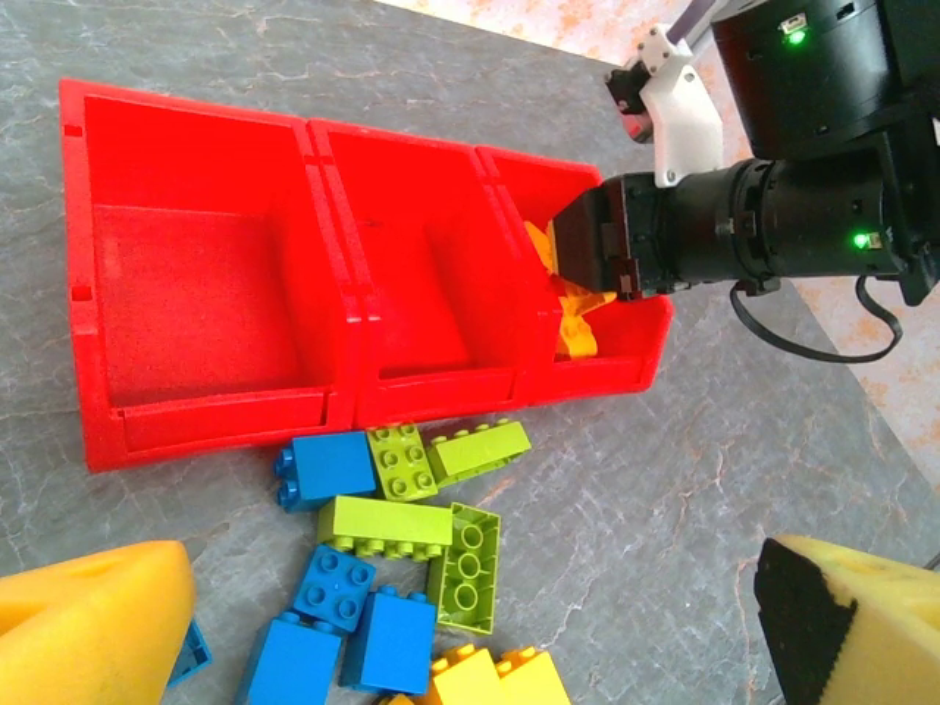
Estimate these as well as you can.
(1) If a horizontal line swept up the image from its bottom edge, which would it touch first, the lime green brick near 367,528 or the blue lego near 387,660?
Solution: the blue lego
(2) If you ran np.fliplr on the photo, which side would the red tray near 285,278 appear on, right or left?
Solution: right
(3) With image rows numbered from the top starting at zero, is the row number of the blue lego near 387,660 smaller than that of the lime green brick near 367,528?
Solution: no
